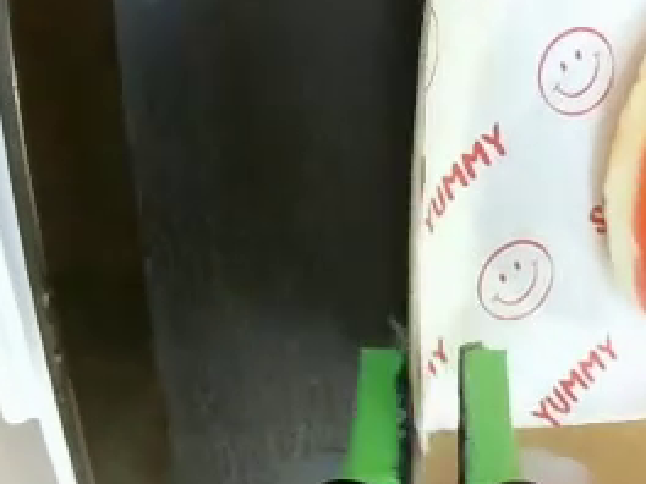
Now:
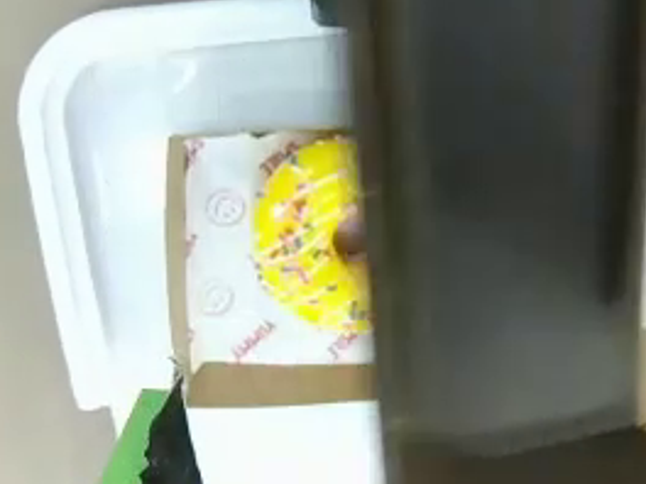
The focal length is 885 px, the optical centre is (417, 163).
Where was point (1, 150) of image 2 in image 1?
out of view
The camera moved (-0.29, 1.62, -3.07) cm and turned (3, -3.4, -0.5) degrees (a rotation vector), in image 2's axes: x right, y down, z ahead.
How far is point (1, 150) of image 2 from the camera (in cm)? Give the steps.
In image 1: out of view, so can't triangulate
Depth by eye ≈ 37.1 cm
